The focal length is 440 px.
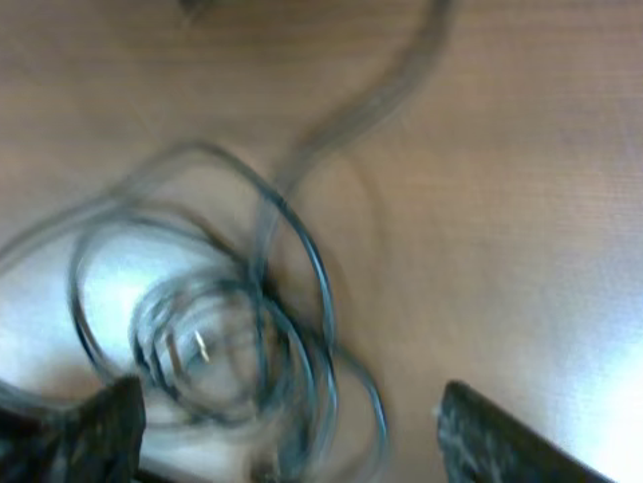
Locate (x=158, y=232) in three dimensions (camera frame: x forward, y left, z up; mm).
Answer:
(305, 117, 6)

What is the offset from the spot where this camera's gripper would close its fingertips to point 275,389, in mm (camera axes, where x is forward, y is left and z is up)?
(199, 26, -66)

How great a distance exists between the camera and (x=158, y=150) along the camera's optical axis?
292 mm

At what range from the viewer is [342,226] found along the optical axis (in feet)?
0.837

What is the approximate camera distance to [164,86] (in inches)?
11.04

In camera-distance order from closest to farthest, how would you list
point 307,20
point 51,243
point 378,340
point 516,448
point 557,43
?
1. point 516,448
2. point 557,43
3. point 307,20
4. point 378,340
5. point 51,243

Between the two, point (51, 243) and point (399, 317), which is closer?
point (399, 317)

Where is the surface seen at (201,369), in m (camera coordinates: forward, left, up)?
(0.316, 0.089, -0.094)

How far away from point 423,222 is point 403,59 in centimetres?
8.5

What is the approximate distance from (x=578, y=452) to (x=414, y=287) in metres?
0.118

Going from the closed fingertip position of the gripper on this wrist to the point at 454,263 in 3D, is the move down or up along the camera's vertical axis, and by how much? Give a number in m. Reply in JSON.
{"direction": "up", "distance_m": 0.023}

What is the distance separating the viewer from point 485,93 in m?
0.216

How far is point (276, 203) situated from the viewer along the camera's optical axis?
0.876 ft

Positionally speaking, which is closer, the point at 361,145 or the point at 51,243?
the point at 361,145

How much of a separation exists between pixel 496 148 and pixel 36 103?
33.2 cm

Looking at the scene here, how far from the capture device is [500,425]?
0.239ft

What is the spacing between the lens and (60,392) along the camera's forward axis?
384 mm

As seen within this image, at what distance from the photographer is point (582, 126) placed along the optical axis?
20.5 centimetres

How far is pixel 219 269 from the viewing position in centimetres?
29.2

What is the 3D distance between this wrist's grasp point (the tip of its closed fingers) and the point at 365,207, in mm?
166

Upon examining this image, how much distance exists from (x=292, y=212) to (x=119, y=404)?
19.2 cm

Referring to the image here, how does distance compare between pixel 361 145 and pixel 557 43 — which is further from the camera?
pixel 361 145

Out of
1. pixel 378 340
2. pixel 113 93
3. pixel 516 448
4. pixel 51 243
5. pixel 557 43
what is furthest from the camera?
pixel 51 243

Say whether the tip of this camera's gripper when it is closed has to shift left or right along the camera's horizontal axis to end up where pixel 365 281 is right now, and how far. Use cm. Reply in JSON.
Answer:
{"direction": "right", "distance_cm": 3.1}

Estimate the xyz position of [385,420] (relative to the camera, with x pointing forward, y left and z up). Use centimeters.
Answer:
(26.9, -3.9, -11.0)

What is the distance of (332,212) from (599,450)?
0.185 metres

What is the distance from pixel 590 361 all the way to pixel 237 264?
0.669ft
